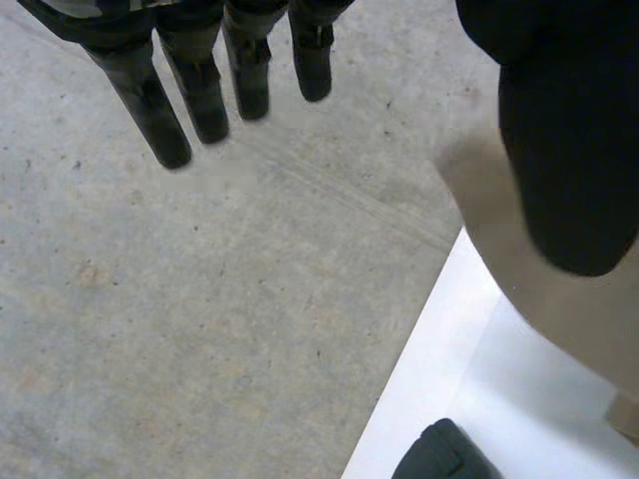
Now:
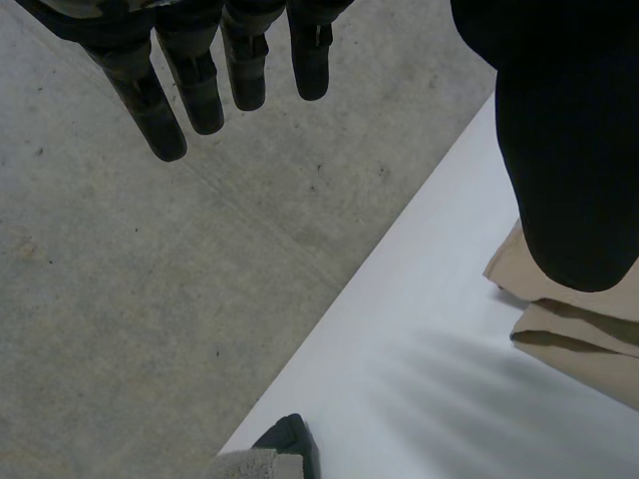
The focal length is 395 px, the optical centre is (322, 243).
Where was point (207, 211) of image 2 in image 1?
[269, 189]
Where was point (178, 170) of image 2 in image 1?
[225, 150]
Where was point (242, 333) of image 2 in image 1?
[341, 323]
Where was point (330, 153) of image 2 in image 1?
[399, 85]
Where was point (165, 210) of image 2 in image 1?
[222, 199]
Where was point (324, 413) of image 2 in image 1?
[486, 412]
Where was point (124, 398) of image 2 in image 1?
[226, 421]
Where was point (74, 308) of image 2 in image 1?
[151, 329]
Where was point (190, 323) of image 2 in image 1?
[279, 322]
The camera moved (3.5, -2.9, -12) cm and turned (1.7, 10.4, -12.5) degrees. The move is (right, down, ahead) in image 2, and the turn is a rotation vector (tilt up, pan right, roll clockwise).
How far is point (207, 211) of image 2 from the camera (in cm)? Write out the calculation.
Same point in image 1: (269, 189)
Lens distortion: small
Without the rotation = (269, 189) rotated by (-1.7, -10.4, 12.5) degrees = (207, 180)
Shift in y = 180 - 211 = -31 px
Pixels from centre = 180 - 243 = -63 px
Depth = (focal length * move down - pixels from centre * move ahead) / shift = (395 * (-2.9) - (-63) * (-12)) / (-31) = (-1145.5 - 756) / (-31) = -1901.5 / (-31) = 61.3 cm
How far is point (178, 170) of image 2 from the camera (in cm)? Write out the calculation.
Same point in image 1: (225, 150)
Lens distortion: small
Without the rotation = (225, 150) rotated by (-1.7, -10.4, 12.5) degrees = (169, 129)
Shift in y = 129 - 170 = -41 px
Pixels from centre = 129 - 243 = -114 px
Depth = (focal length * move down - pixels from centre * move ahead) / shift = (395 * (-2.9) - (-114) * (-12)) / (-41) = (-1145.5 - 1368) / (-41) = -2513.5 / (-41) = 61.3 cm
